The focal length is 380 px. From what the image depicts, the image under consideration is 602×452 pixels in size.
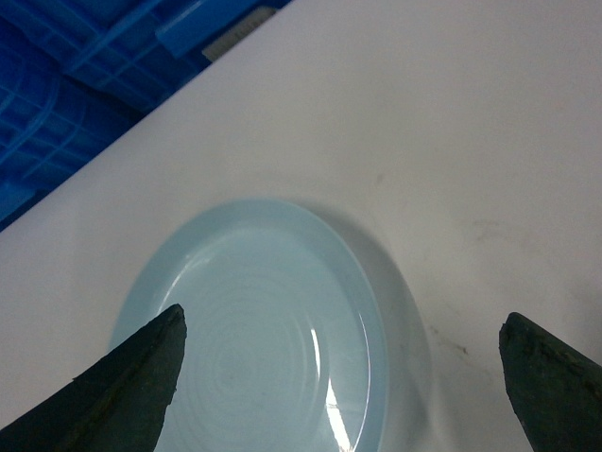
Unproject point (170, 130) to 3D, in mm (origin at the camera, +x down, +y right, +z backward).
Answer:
(-82, -111, -326)

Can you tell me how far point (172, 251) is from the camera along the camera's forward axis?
0.844ft

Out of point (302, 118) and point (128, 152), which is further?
point (128, 152)

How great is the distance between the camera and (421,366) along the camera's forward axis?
0.519 feet

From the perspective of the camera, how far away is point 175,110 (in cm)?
33.1

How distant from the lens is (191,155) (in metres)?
0.298

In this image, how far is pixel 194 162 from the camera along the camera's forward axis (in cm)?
29.3

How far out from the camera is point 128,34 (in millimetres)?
328

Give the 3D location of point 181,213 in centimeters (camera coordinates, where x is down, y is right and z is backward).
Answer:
(-0.9, -8.7, -27.9)

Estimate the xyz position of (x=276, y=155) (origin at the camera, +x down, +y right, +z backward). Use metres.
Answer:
(-0.045, -0.016, -0.247)

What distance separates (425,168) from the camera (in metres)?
0.189

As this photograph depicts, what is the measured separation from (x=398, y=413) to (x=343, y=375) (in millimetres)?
29

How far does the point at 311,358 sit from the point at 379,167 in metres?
0.105

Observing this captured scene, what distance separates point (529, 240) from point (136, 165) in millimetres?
306

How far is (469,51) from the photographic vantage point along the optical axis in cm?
20.0

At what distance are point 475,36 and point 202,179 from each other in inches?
7.67

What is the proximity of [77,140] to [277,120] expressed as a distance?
0.234 m

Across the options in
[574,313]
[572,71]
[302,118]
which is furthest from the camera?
[302,118]

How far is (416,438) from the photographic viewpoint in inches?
5.93

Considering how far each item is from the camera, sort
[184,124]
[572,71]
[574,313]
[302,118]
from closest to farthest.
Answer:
[574,313], [572,71], [302,118], [184,124]

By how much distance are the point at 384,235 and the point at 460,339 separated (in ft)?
0.193

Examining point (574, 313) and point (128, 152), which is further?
point (128, 152)

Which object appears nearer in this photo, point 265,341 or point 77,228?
point 265,341
